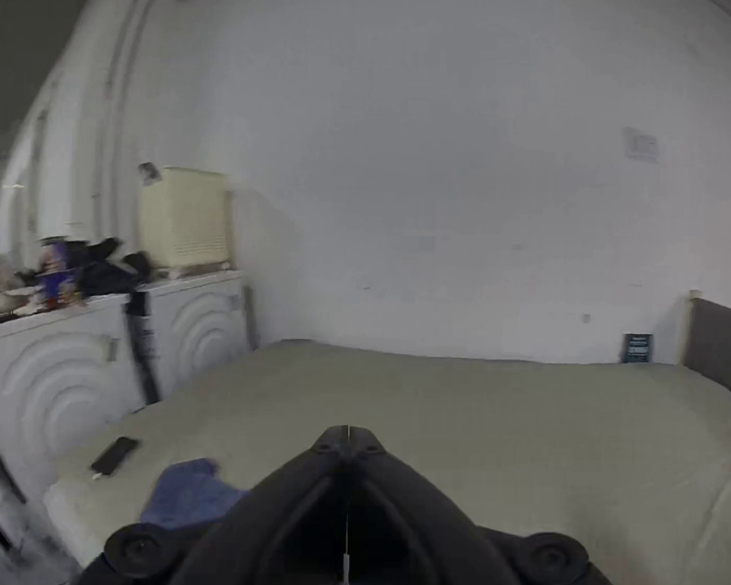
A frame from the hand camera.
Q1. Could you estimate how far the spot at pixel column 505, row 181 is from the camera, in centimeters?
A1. About 108.6 centimeters.

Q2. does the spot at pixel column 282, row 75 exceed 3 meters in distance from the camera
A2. No.

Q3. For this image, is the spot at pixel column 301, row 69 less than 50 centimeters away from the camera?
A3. No.

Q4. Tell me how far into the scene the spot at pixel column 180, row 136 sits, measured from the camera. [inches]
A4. About 58.8 inches.

